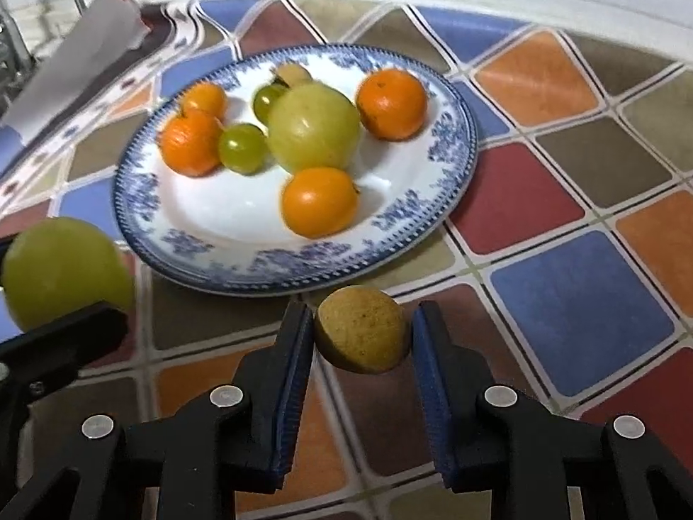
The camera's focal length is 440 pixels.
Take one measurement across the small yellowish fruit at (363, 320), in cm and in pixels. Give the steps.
True size ≈ 2.5 cm
Edge pixels: (363, 286), (363, 374)
Size in pixels = 374 − 286 = 88 px
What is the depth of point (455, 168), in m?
0.22
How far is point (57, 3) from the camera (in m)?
0.51
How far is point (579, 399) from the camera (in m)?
0.14
